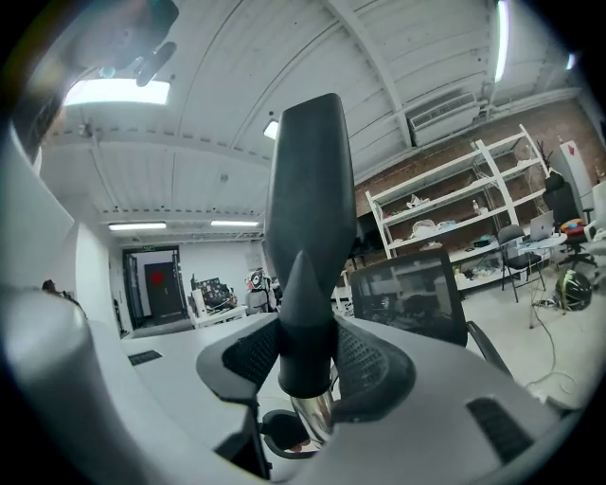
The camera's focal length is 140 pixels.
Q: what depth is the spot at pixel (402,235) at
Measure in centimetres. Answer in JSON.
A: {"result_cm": 249}
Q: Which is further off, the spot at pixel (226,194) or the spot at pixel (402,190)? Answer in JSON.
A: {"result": "spot at pixel (226,194)"}
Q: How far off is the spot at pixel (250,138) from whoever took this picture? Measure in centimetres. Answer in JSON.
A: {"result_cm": 172}
